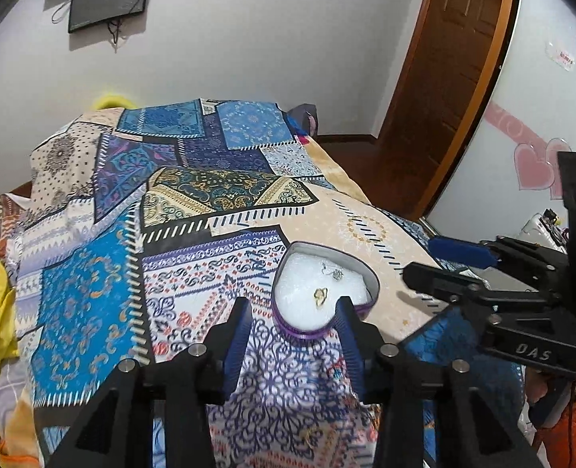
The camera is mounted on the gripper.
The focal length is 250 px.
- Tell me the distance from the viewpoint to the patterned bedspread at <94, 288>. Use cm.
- Around 18.8 cm.
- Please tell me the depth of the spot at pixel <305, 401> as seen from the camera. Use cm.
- It's 16.2 cm away.
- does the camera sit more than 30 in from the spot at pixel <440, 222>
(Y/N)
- Y
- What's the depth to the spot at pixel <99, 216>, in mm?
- It's about 323 mm away.
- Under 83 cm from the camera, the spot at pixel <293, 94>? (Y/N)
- N
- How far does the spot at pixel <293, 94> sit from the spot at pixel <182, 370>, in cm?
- Around 167.5 cm, point to point.
